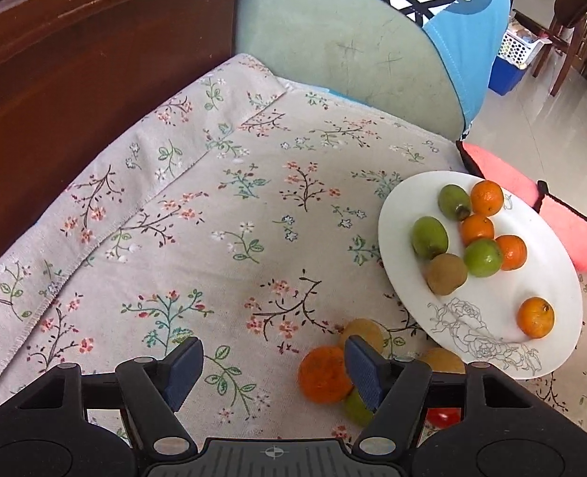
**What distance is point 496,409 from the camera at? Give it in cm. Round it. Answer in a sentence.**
From the viewpoint of this photo, point 496,409 is 7 centimeters away.

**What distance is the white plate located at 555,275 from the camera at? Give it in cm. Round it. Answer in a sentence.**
From the viewpoint of this photo, the white plate located at 555,275 is 26 centimeters away.

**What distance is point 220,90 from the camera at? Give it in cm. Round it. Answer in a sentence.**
From the viewpoint of this photo, point 220,90 is 33 centimeters away.

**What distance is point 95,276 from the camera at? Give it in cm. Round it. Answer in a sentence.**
From the viewpoint of this photo, point 95,276 is 21 centimeters away.

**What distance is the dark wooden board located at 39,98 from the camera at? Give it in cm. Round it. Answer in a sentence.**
From the viewpoint of this photo, the dark wooden board located at 39,98 is 17 centimeters away.

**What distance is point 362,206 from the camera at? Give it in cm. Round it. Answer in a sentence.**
From the viewpoint of this photo, point 362,206 is 29 centimeters away.

